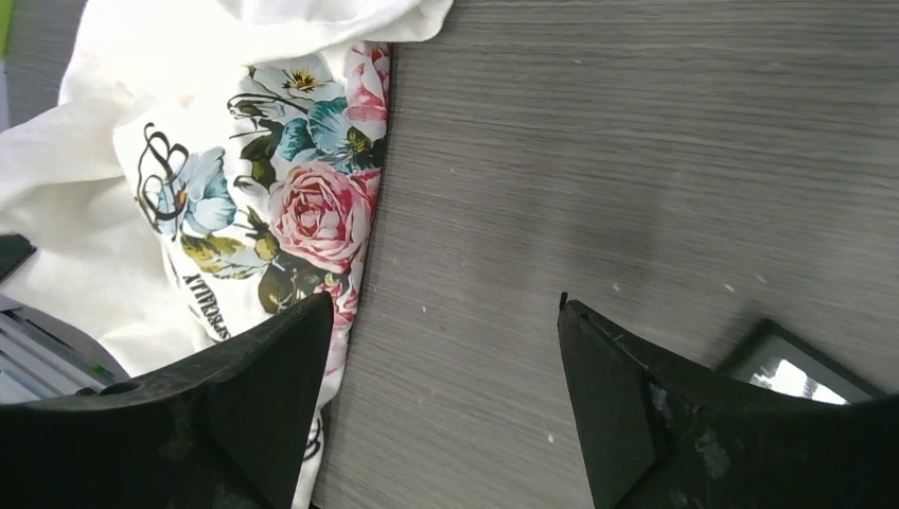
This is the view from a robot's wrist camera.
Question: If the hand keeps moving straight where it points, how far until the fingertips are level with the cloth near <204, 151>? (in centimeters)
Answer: Approx. 10.8 centimeters.

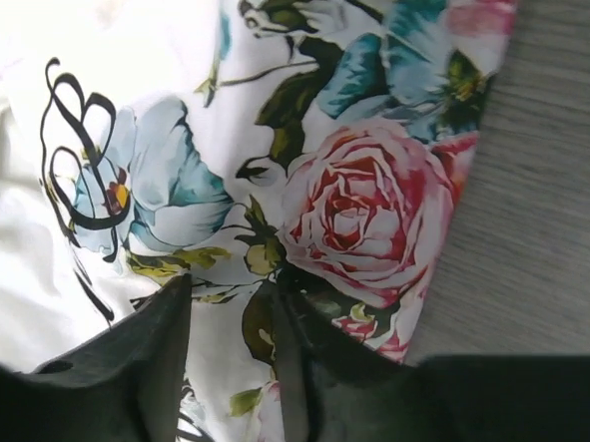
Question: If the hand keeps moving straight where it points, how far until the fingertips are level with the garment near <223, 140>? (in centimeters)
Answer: Approx. 1.4 centimeters.

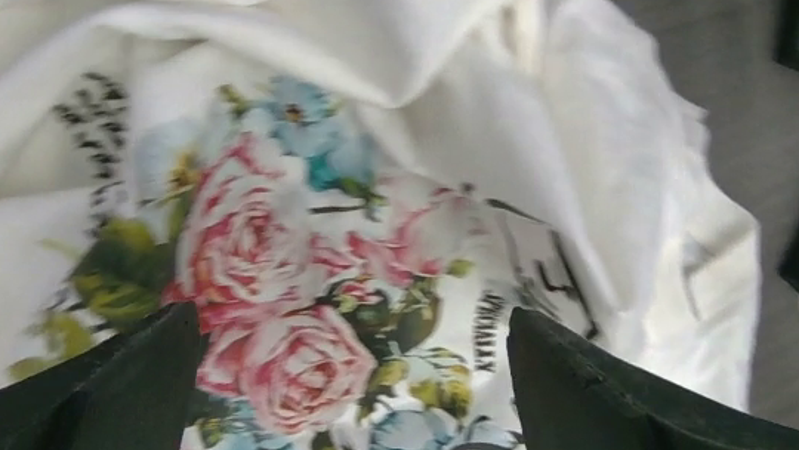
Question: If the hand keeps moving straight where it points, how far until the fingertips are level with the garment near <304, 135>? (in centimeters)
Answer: Approx. 10.4 centimeters.

